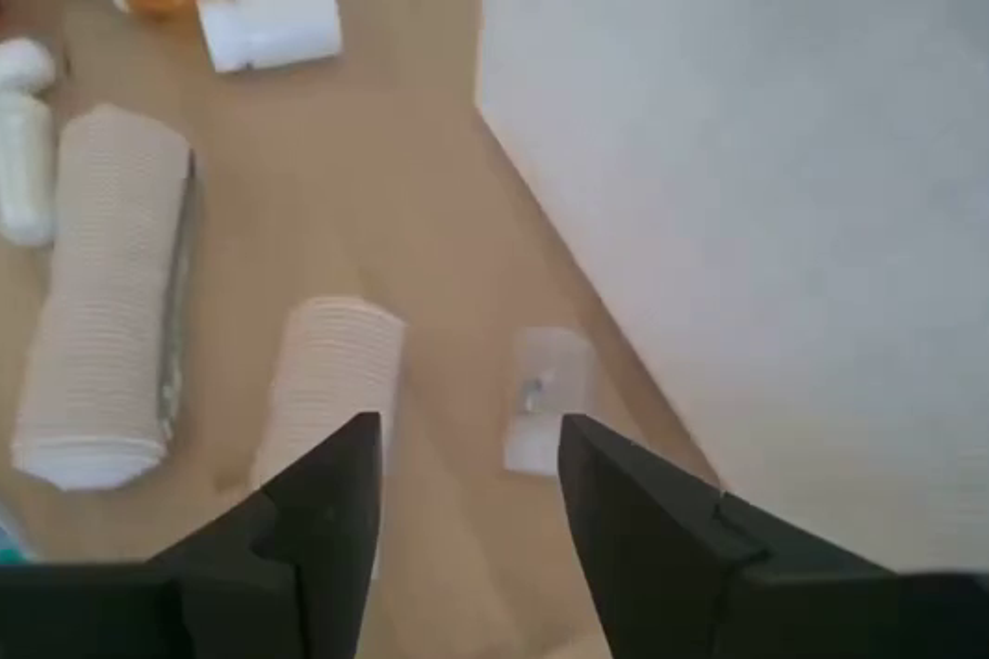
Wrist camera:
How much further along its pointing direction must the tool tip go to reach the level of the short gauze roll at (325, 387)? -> I'd say 0.117 m.
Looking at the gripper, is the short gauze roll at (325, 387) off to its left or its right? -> Confirmed: left.
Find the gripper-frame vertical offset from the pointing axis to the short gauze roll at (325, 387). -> Move 0.047 m down.
